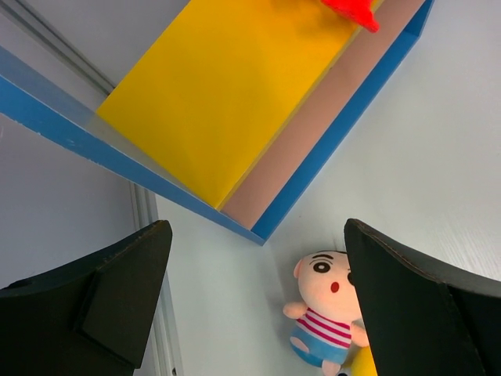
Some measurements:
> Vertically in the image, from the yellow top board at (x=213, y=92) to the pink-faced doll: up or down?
down
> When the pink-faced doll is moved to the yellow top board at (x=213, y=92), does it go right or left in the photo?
left
